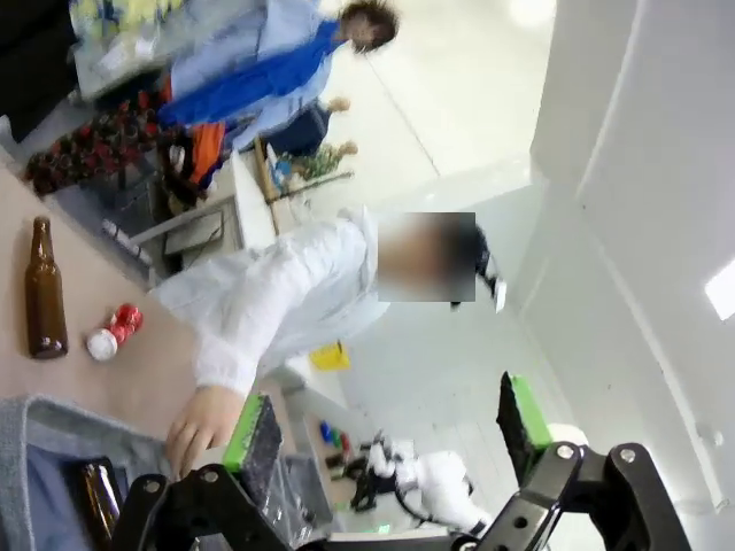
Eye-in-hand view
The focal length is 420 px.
Please compute the straight-line distance between the red can at pixel (115, 333) and the brown bottle at pixel (45, 289).
A: 0.3 feet B: 0.5 feet
B: 0.5 feet
Depth estimate for the brown bottle at pixel (45, 289), please.
A: 2.2 feet B: 1.3 feet
B: 1.3 feet
Compute the depth of pixel (47, 216) in camera coordinates.
A: 2.7 feet B: 7.6 feet C: 4.5 feet D: 1.6 feet
D: 1.6 feet
How far off is pixel (543, 258) from whoever took this picture?
A: 54.9 feet B: 18.1 feet C: 10.4 feet D: 31.5 feet
C: 10.4 feet
Is the red can at pixel (115, 333) nearer than 1.1 feet to the camera or not?
A: No B: Yes
A: No
Which is the closer of the two, pixel (633, 385) or pixel (702, 434)?
A: pixel (633, 385) B: pixel (702, 434)
B: pixel (702, 434)
In this image, which is closer: pixel (644, 278) or pixel (378, 76)?
A: pixel (644, 278) B: pixel (378, 76)
A: pixel (644, 278)
Measure pixel (543, 258) to pixel (378, 76), straight line.
A: 10.3 feet B: 7.2 feet
A: 10.3 feet
